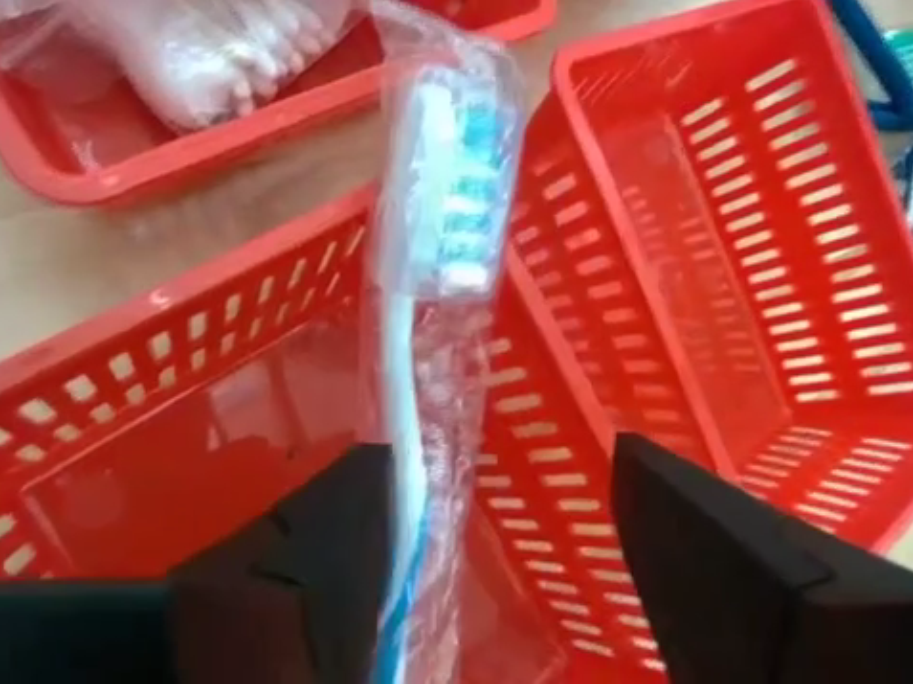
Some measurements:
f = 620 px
Q1. Tell me how much farther the gripper must advance to line up with the toothbrush located at (x=912, y=45). Use cm. Roughly is fine.
A1. Around 23 cm to go.

Q2. Left/right offset of the toothbrush located at (x=912, y=45) with respect to the end effector, in cm? Roughly is fine.
A2. About 22 cm to the right, I think.

Q3. wrist cam says up or down from the gripper axis for the toothbrush located at (x=912, y=45)?
A3. Up, in the camera frame.

